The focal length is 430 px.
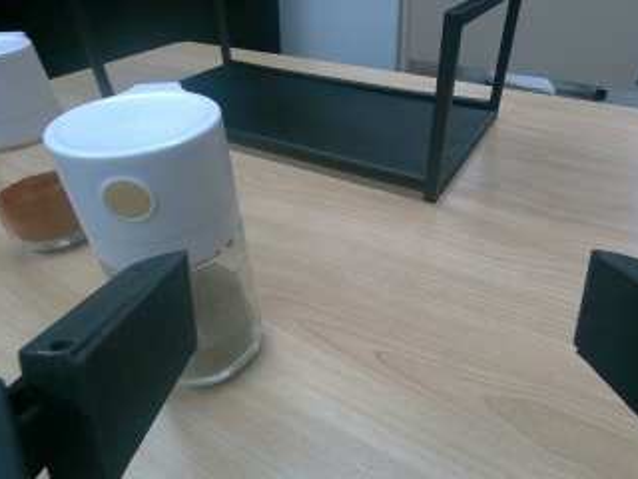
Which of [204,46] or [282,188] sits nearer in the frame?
[282,188]

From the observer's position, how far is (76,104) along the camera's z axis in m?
0.597

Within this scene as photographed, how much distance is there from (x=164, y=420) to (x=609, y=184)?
38.1 cm

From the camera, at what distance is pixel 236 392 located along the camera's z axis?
0.222 metres

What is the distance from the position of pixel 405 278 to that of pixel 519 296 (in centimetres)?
7.1

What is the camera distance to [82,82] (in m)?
0.681

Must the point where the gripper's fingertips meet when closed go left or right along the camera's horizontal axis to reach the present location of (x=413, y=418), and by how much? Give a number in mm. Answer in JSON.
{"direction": "right", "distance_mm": 28}

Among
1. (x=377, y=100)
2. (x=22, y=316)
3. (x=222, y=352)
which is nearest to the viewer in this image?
(x=222, y=352)

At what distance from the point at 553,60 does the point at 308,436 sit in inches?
64.17

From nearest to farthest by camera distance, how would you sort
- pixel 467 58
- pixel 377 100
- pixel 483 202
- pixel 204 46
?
pixel 483 202 < pixel 377 100 < pixel 204 46 < pixel 467 58

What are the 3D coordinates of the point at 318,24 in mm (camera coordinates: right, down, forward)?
(-1, -932, 1888)

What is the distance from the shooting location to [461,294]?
0.869ft

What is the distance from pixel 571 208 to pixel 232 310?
28.1cm

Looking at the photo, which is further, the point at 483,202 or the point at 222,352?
the point at 483,202

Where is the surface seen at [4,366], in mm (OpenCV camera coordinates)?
(-171, 70, 249)

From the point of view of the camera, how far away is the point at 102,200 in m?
0.146

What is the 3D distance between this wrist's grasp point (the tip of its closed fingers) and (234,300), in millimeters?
101

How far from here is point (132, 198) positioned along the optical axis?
14.4cm

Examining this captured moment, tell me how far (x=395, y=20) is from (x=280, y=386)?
5.786 ft

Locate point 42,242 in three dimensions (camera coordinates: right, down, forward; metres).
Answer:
(-0.194, 0.002, 0.318)

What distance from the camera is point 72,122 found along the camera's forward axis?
0.506ft

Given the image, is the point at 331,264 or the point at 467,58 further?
the point at 467,58

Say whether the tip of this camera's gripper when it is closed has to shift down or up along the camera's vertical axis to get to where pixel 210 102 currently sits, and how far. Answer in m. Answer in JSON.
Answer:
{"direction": "up", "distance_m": 0.058}

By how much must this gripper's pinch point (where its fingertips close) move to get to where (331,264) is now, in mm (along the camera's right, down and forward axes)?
(-7, 10, 184)

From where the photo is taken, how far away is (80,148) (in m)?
0.140

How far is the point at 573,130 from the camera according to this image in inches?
17.61

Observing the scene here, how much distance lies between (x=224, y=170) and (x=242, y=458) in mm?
126
